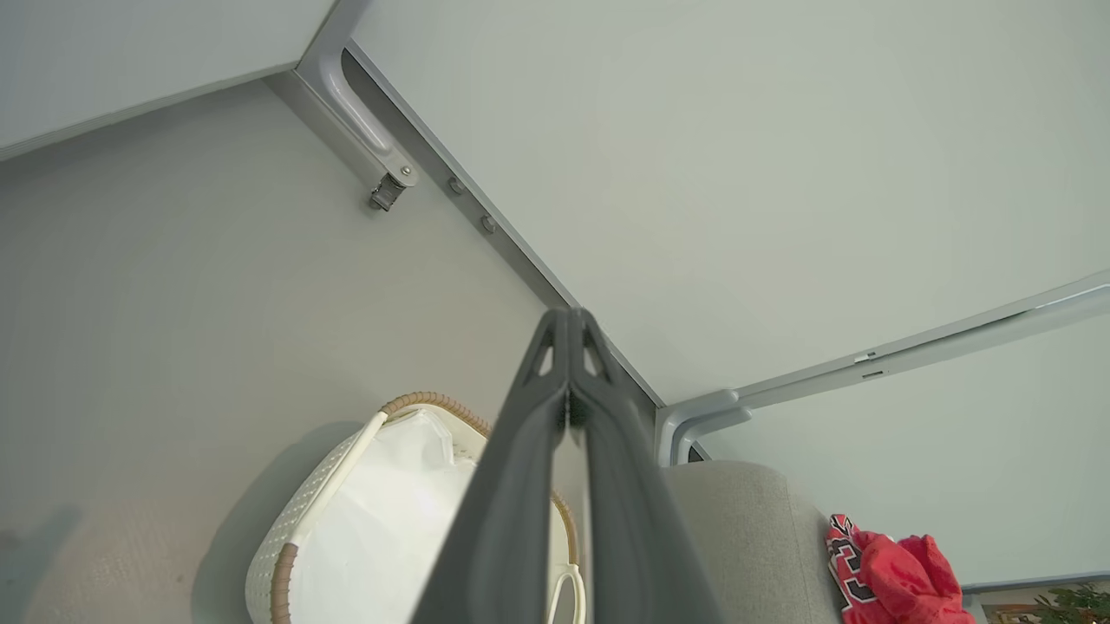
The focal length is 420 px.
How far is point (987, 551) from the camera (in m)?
1.09
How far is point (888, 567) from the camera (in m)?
0.51
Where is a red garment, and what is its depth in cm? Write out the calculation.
Position in the image: (896, 579)
Endpoints: (830, 569), (950, 569)
Size in the image = 950 - 830 = 120 px
Real size ≈ 14.2 cm
Depth = focal length * real size / size in the image = 420 * 14.2 / 120 = 49.7 cm
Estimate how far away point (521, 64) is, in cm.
61.2
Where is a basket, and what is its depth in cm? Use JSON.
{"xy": [275, 557], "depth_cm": 30.6}
